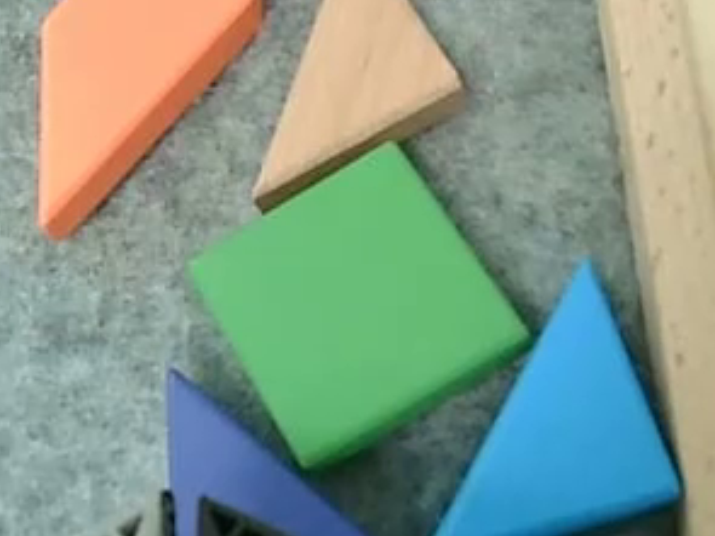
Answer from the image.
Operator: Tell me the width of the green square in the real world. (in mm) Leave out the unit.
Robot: 34
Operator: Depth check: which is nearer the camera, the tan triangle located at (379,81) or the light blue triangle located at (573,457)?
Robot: light blue triangle
